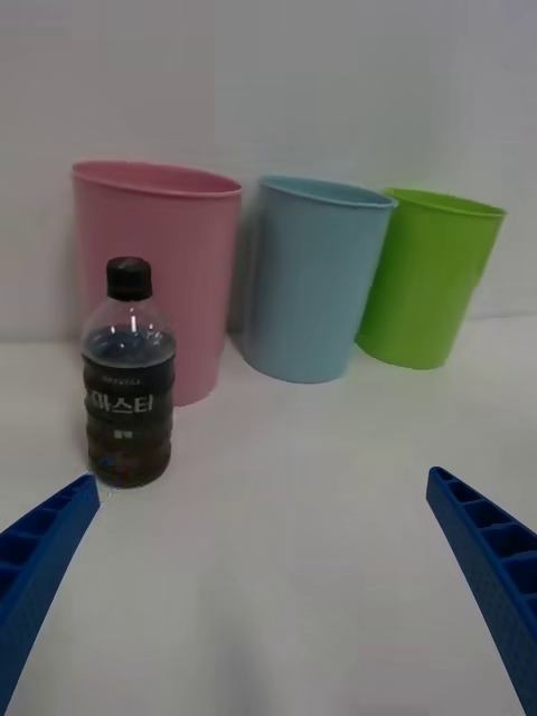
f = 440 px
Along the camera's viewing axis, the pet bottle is 31 cm out.
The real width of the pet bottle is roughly 7 cm.
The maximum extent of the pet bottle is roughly 19 cm.
